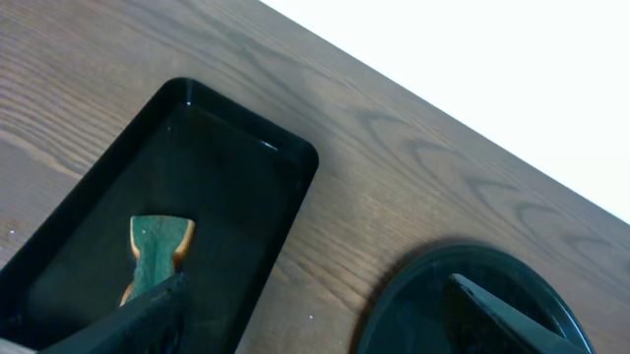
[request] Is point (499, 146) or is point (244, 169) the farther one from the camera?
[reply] point (499, 146)
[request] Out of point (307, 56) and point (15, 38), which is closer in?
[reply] point (15, 38)
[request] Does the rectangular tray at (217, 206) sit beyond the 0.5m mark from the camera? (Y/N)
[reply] N
